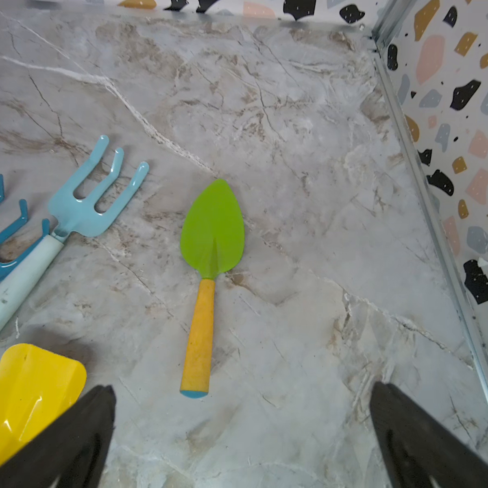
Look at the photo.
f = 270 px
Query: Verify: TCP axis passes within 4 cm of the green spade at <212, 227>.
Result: No.
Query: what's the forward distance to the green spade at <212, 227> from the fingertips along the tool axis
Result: 22.3 cm in the pointing direction.
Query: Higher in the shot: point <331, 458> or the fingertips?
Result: The fingertips are higher in the shot.
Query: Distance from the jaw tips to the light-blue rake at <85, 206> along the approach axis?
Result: About 21.7 cm along the axis.
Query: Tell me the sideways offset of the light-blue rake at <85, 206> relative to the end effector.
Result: Roughly 17.6 cm to the left for the light-blue rake at <85, 206>.
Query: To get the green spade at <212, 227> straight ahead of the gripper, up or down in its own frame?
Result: In the gripper's own frame, the vertical direction toward the green spade at <212, 227> is down.
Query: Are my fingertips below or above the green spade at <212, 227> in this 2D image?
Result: The fingertips appear below the green spade at <212, 227> in the 2D image.
